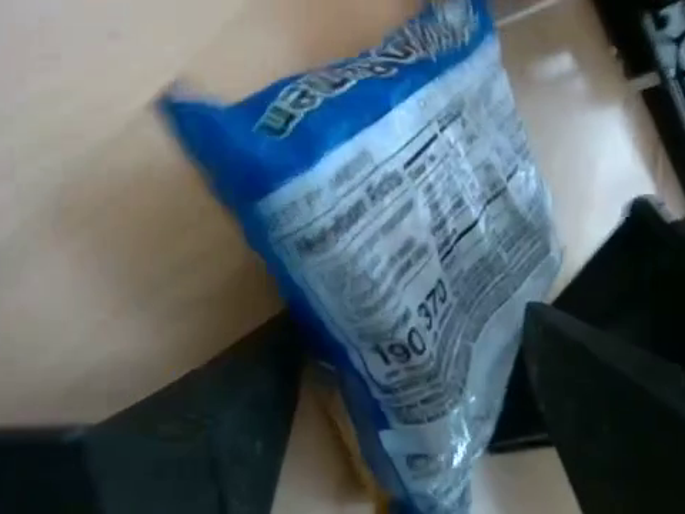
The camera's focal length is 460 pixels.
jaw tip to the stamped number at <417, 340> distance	15 mm
